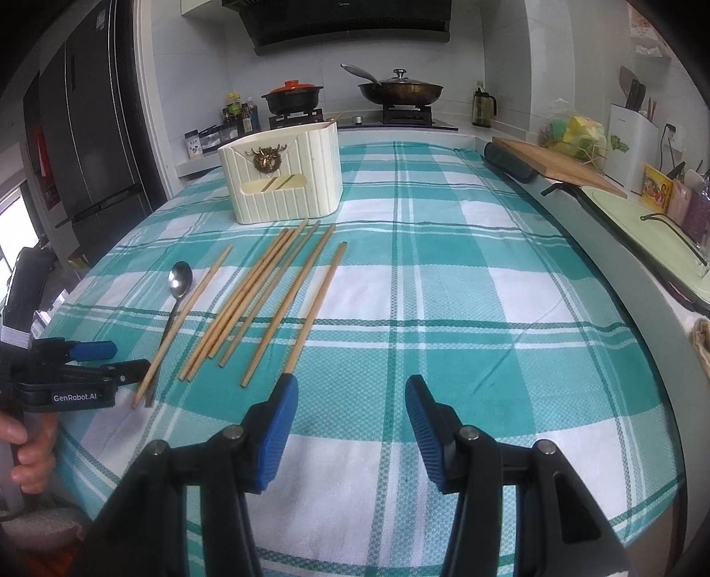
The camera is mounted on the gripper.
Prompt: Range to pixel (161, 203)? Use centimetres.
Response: 79

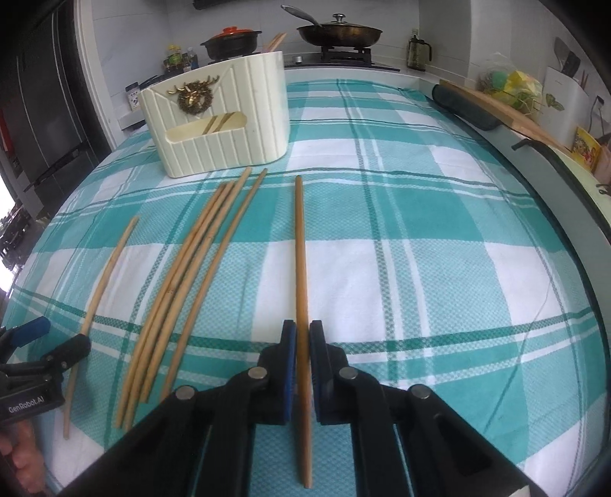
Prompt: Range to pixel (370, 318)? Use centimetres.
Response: 13

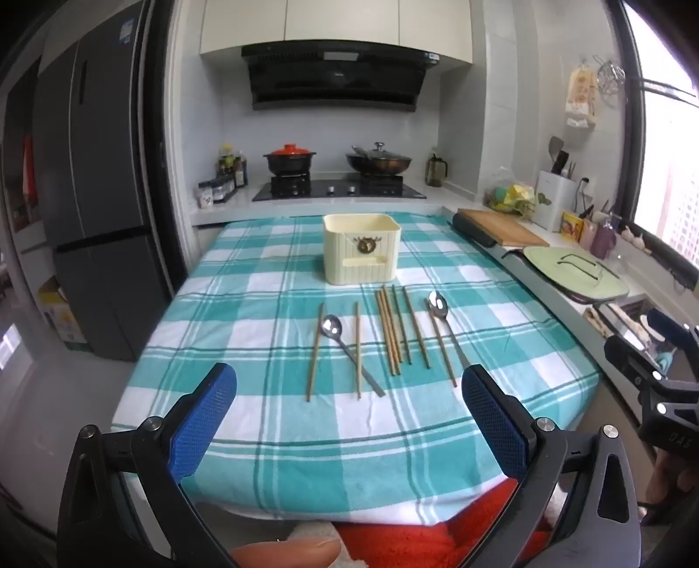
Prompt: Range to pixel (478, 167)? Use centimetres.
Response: 105

